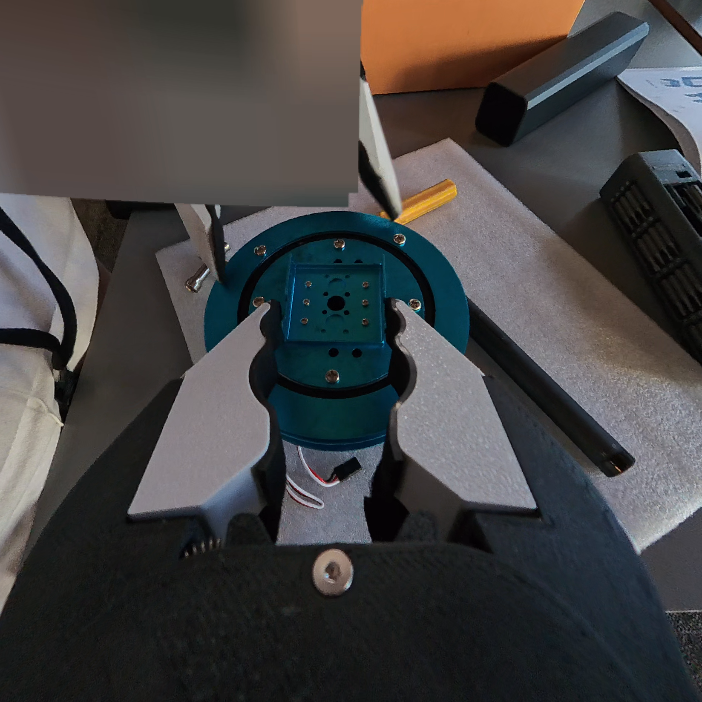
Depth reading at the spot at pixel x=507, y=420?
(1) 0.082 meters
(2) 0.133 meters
1

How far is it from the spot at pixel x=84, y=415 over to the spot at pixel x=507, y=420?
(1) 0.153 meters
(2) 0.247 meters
2

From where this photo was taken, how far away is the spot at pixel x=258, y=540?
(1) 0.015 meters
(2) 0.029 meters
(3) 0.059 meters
3

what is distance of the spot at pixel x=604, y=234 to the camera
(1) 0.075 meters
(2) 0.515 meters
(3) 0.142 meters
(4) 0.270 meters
4

